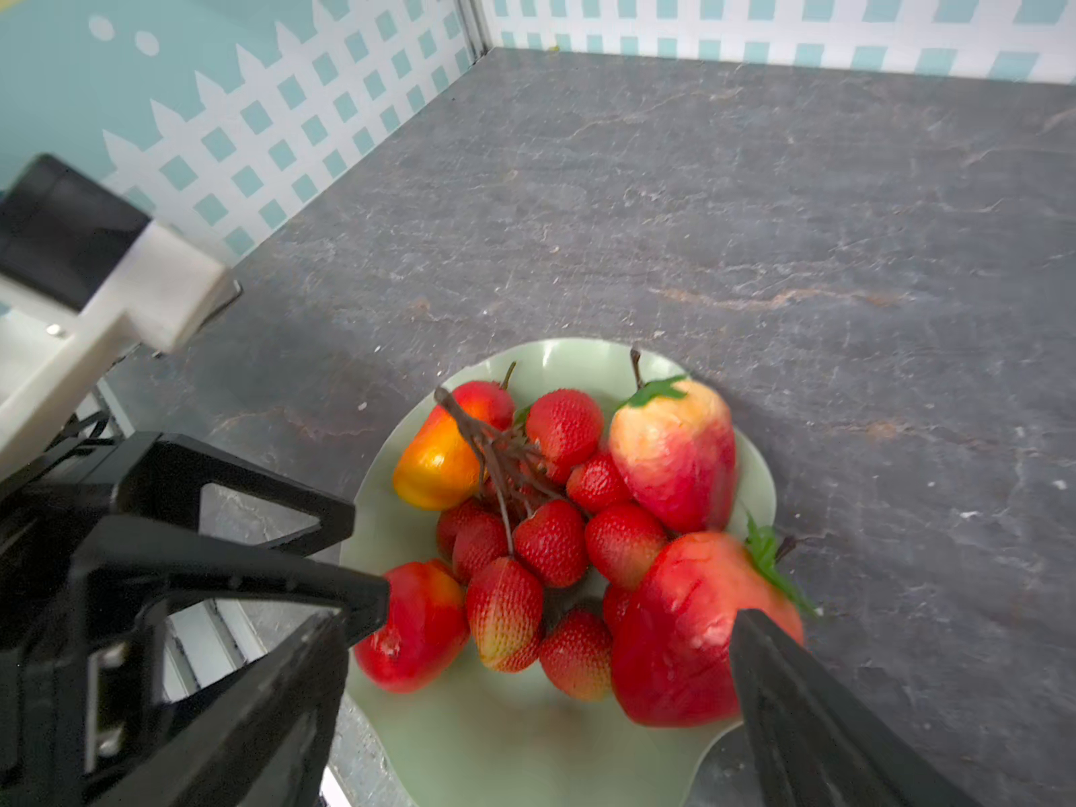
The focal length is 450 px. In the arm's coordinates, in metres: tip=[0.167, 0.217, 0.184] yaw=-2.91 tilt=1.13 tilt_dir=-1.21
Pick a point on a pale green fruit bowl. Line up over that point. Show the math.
Pale green fruit bowl: pixel (488, 741)
Where the gripper would land: (615, 701)
Offset right in the picture ≈ -0.057 m
Offset up in the picture ≈ -0.013 m
Picture right, in the arm's axes = (cos(yaw), sin(yaw)) = (cos(-2.91), sin(-2.91)) = (-0.973, -0.230)
Picture up, in the arm's axes = (-sin(yaw), cos(yaw)) = (0.230, -0.973)
Move = offset right × picture right + offset up × picture up = -0.057 × (-0.973, -0.230) + (-0.013) × (0.230, -0.973) = (0.052, 0.026) m
Goal = tip + move = (0.167, 0.217) + (0.052, 0.026) = (0.219, 0.243) m
Length of the move = √(0.052² + 0.026²) = 0.058 m
Lined up before the move (within 0.02 m)? 0.058 ≥ 0.02, so no
